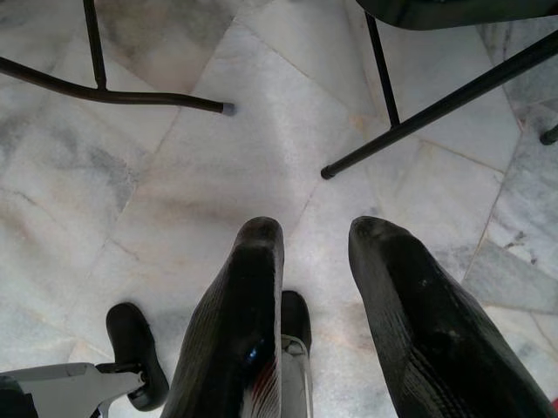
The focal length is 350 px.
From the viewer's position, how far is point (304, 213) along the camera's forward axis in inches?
25.91

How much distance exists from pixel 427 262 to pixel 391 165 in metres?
0.627

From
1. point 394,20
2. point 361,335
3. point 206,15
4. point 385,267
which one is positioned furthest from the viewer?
point 206,15

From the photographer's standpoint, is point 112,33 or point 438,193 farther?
point 112,33

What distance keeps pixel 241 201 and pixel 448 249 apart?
1.281ft

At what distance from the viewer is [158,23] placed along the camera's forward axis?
746 mm

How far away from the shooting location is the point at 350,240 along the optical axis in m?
0.106

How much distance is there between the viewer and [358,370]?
0.614 metres

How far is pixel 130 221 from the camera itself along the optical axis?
674mm

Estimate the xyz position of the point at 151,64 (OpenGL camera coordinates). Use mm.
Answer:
(-267, 298, -729)

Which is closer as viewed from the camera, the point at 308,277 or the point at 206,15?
the point at 308,277

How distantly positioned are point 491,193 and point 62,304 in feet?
2.712

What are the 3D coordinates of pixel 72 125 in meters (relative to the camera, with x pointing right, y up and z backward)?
(-0.423, 0.167, -0.716)

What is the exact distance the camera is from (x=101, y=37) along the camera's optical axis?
75.8 centimetres

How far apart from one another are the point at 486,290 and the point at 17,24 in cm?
113.0

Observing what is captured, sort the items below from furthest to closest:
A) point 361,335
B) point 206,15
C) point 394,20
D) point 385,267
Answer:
1. point 206,15
2. point 361,335
3. point 394,20
4. point 385,267

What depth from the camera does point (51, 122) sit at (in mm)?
722

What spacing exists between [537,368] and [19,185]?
1.025 m

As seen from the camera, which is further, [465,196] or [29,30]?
[29,30]

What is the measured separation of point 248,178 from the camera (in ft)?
2.211

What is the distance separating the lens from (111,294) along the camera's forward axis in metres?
0.654

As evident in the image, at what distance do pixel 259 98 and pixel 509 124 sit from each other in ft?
1.585

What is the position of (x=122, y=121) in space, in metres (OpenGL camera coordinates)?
(-0.318, 0.174, -0.709)
